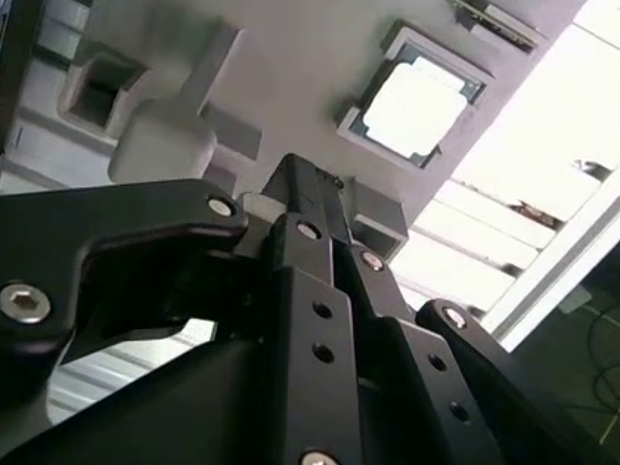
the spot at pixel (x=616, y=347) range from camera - 151.3 cm
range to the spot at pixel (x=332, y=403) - 7.7 cm
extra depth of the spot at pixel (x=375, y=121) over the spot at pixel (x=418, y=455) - 22.8 cm
